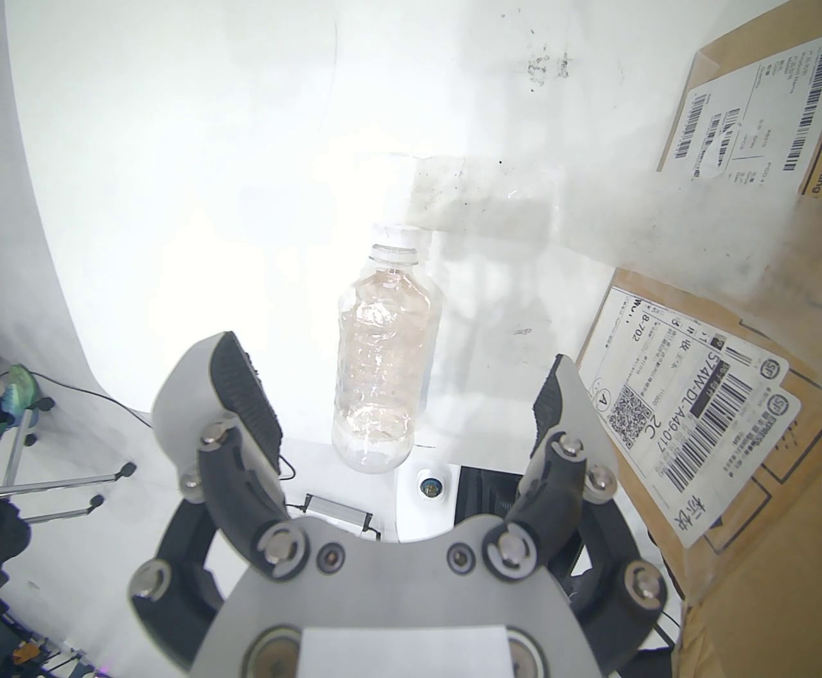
(1) Give me the width of the bottle, please.
Solution: 6.1cm
